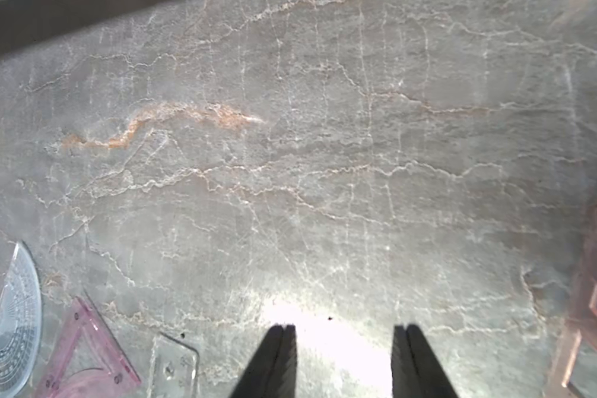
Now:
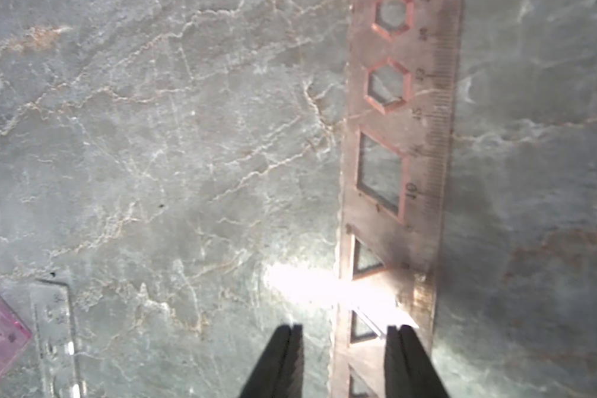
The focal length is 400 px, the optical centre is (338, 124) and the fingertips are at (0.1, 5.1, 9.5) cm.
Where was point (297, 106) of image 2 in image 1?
[509, 285]
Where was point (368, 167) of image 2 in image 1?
[580, 369]
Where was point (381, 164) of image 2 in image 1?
[595, 372]
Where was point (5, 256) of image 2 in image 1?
[127, 297]
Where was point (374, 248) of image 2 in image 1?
out of view
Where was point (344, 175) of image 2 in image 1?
[554, 369]
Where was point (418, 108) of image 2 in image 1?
out of view
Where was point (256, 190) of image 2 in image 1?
[444, 343]
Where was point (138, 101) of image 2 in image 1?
[325, 215]
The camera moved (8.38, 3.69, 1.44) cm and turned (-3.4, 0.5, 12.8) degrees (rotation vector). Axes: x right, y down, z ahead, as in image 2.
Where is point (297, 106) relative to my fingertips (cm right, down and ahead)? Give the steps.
In image 1: (509, 285)
Lens distortion: small
Corrected for the turn = (509, 285) rotated by (3.4, -0.5, -12.8) degrees = (530, 218)
Disparity in x = 530 - 297 = 233 px
Pixels from centre = 530 - 338 = 192 px
Depth = (focal length * move right - pixels from centre * move ahead) / disparity = (400 * 8.38 - 192 * 1.44) / 233 = (3352 - 276.48) / 233 = 3075.52 / 233 = 13.2 cm
Right of the camera = (x - centre x) * depth / focal length = (297 - 338) * 13.2 / 400 = -1.4 cm
Down from the camera = (y - centre y) * depth / focal length = (106 - 124) * 13.2 / 400 = -0.6 cm
From the fingertips = (right, down, depth) - fingertips = (-1.4, -0.6, 13.2) - (0.1, 5.1, 9.5) = (-1.5, -5.7, 3.7) cm
Between the fingers? no
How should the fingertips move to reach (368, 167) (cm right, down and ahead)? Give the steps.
In image 1: (580, 369)
Lens distortion: small
Corrected for the turn = (580, 369) rotated by (3.4, -0.5, -12.8) degrees = (612, 280)
Disparity in x = 612 - 368 = 244 px
Pixels from centre = 612 - 338 = 274 px
Depth = (focal length * move right - pixels from centre * move ahead) / disparity = (400 * 8.38 - 274 * 1.44) / 244 = (3352 - 394.56) / 244 = 2957.44 / 244 = 12.1 cm
Right of the camera = (x - centre x) * depth / focal length = (368 - 338) * 12.1 / 400 = 0.9 cm
Down from the camera = (y - centre y) * depth / focal length = (167 - 124) * 12.1 / 400 = 1.3 cm
From the fingertips = (right, down, depth) - fingertips = (0.9, 1.3, 12.1) - (0.1, 5.1, 9.5) = (0.8, -3.8, 2.6) cm
Between the fingers? no
